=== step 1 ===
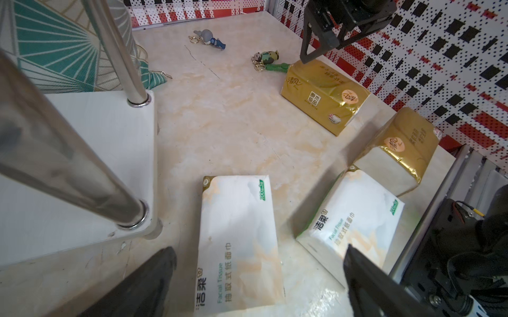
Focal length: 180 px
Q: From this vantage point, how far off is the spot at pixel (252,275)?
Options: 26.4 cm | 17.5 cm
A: 17.5 cm
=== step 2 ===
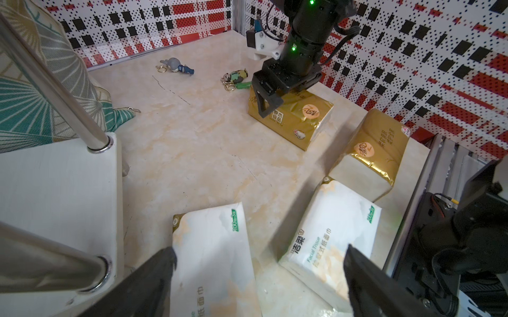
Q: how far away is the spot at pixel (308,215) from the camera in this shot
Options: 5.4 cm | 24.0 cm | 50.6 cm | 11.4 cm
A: 24.0 cm
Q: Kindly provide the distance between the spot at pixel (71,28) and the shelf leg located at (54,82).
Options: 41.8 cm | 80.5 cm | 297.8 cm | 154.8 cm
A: 41.8 cm
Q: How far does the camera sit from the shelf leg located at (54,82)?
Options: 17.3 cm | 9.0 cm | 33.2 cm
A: 17.3 cm
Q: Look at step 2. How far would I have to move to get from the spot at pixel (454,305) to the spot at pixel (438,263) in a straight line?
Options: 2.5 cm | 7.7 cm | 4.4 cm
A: 4.4 cm
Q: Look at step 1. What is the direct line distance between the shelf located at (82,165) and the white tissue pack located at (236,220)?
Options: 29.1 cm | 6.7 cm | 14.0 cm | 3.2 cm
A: 14.0 cm
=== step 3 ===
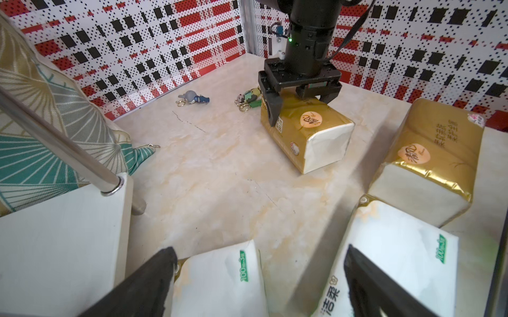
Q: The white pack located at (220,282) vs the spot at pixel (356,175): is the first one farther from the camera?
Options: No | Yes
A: No
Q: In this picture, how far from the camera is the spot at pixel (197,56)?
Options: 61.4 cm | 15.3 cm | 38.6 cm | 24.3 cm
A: 61.4 cm
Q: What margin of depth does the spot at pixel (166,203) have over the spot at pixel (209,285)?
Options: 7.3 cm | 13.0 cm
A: 13.0 cm
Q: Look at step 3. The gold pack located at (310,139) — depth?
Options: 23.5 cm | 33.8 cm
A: 23.5 cm
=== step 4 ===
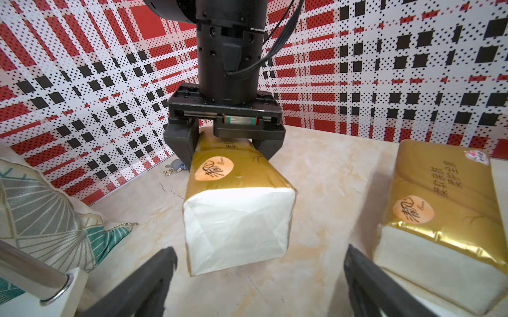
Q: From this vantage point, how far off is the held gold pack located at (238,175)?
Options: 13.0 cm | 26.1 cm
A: 13.0 cm
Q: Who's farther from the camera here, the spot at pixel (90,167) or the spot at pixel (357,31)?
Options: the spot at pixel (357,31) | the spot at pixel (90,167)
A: the spot at pixel (90,167)
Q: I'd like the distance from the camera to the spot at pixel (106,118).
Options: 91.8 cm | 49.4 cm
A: 49.4 cm
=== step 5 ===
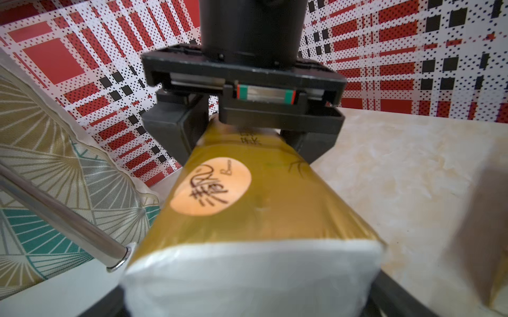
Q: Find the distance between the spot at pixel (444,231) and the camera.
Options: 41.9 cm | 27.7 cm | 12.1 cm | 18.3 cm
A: 18.3 cm
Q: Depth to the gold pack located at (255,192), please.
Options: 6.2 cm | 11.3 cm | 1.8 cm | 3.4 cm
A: 6.2 cm
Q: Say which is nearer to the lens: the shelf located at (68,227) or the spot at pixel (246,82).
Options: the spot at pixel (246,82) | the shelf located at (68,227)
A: the spot at pixel (246,82)
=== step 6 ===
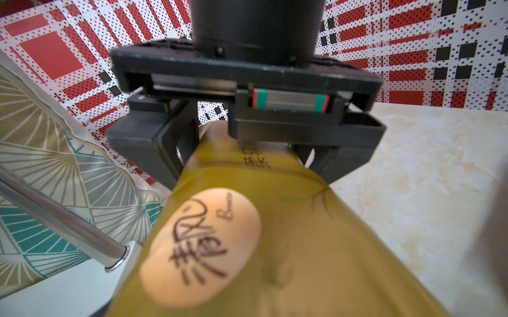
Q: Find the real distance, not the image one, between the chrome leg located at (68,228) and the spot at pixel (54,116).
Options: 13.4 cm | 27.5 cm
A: 13.4 cm
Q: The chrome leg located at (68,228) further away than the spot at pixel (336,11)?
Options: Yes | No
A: No
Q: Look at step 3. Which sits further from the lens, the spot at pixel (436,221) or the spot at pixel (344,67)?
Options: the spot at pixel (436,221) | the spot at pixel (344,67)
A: the spot at pixel (344,67)
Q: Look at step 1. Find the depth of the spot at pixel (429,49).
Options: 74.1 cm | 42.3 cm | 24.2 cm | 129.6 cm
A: 42.3 cm
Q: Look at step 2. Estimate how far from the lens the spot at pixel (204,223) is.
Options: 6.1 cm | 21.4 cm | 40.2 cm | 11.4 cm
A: 21.4 cm
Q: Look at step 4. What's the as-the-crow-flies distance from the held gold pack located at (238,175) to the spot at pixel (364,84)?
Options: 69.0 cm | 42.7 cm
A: 42.7 cm
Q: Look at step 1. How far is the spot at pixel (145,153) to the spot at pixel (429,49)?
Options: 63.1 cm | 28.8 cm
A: 63.1 cm
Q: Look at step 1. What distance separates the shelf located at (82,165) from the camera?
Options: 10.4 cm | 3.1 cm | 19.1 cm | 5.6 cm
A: 10.4 cm
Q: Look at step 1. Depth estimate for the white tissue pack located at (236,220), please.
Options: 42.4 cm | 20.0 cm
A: 20.0 cm
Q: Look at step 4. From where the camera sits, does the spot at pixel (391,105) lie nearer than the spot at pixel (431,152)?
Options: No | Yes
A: No
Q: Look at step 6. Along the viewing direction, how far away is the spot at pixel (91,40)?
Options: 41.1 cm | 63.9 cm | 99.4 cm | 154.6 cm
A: 41.1 cm
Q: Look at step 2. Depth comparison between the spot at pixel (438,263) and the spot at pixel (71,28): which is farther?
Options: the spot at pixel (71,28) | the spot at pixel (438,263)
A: the spot at pixel (71,28)
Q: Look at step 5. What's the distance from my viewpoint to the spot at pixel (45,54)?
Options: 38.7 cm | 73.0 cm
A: 38.7 cm
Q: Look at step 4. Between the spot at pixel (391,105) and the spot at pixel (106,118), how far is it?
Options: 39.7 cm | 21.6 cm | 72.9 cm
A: 72.9 cm
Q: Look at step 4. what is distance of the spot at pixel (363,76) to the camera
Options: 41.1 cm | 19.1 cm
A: 41.1 cm
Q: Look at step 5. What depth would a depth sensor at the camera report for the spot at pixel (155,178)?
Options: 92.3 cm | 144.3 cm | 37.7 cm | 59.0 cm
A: 59.0 cm
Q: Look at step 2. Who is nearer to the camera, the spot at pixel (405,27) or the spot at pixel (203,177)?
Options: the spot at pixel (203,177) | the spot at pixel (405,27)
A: the spot at pixel (203,177)
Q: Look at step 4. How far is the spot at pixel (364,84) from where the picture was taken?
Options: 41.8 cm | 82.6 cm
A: 41.8 cm
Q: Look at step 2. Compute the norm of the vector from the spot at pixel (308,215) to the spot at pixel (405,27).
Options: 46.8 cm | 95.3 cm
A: 46.8 cm
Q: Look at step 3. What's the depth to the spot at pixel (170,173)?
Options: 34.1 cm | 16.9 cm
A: 34.1 cm
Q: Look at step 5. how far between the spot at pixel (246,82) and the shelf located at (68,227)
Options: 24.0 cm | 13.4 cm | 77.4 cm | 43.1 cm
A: 24.0 cm
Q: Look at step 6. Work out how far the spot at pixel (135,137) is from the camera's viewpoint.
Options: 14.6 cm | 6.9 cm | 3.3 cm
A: 6.9 cm
